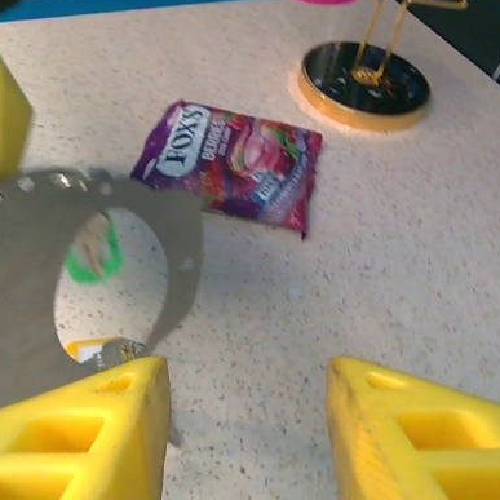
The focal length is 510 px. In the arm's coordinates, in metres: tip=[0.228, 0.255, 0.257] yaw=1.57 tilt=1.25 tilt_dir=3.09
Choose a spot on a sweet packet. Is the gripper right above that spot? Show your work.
Sweet packet: at (248, 167)
Spot straight below the gripper: below the picture
Offset right in the picture ≈ 0.037 m
Offset up in the picture ≈ 0.291 m
Picture right, in the arm's axes = (cos(yaw), sin(yaw)) = (cos(1.57), sin(1.57)) = (0.001, 1.000)
Picture up, in the arm's axes = (-sin(yaw), cos(yaw)) = (-1.000, 0.001)
Move = offset right × picture right + offset up × picture up = 0.037 × (0.001, 1.000) + 0.291 × (-1.000, 0.001) = (-0.291, 0.037) m
Target = tip + move = (0.228, 0.255) + (-0.291, 0.037) = (-0.063, 0.292) m
Distance to move = √((-0.291)² + 0.037²) = 0.293 m
Lined up (within 0.02 m)? 0.293 ≥ 0.02, so no
